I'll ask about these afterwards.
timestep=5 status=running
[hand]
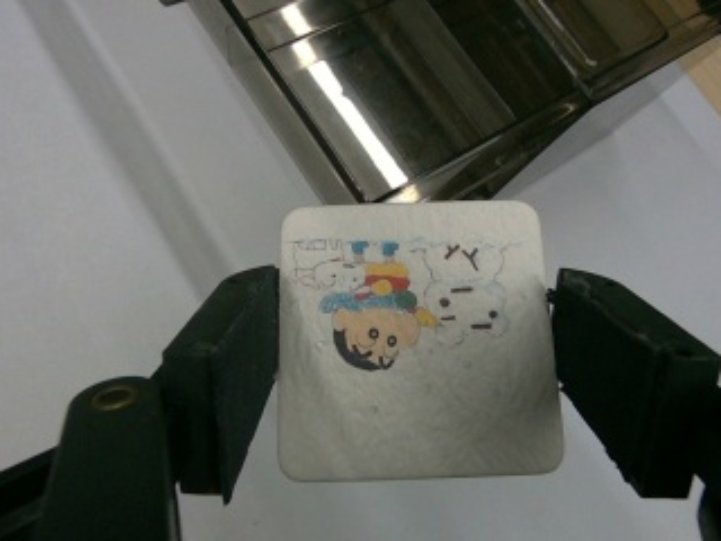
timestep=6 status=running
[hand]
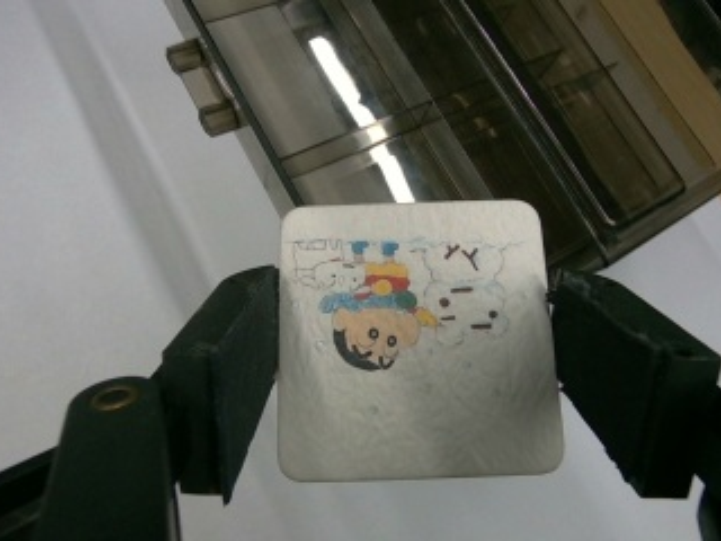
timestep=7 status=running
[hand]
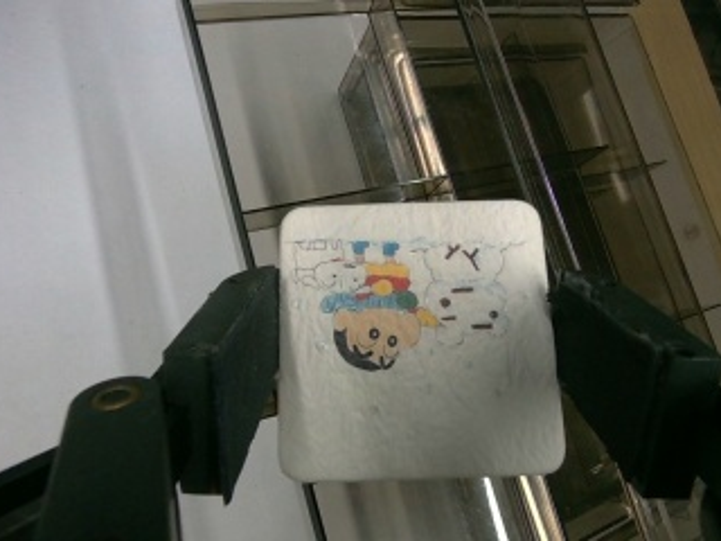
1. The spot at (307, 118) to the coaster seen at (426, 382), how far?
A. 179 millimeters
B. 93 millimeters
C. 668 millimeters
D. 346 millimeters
A
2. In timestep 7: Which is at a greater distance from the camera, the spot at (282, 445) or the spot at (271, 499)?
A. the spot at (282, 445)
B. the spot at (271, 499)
B
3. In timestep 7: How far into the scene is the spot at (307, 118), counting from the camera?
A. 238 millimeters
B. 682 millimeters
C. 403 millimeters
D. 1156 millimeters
A
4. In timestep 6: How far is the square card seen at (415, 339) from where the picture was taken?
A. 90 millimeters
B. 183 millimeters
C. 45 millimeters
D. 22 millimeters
A
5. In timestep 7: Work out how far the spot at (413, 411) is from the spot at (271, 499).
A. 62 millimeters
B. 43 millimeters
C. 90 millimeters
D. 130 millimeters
D
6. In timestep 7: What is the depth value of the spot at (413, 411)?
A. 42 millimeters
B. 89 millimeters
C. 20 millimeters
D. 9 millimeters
B
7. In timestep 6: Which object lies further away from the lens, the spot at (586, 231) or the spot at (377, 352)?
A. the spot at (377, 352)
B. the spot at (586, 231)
B
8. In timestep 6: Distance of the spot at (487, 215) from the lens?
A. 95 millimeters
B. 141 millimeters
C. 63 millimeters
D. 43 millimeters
A
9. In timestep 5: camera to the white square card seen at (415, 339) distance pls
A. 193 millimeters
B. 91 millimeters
B
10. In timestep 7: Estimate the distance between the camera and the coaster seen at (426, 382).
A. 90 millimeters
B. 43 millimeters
A
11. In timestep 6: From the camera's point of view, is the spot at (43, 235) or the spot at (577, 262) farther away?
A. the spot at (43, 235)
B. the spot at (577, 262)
A
